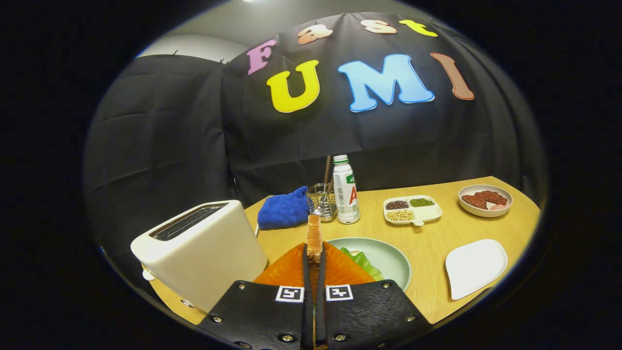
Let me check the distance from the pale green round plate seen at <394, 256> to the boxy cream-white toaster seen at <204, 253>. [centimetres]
29.4 centimetres

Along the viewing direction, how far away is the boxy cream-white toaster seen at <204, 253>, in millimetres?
135 millimetres

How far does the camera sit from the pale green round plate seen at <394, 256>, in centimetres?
22.8 centimetres

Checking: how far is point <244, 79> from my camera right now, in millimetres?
740 millimetres

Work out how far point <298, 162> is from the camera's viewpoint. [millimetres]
724 millimetres

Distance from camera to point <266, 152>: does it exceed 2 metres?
no

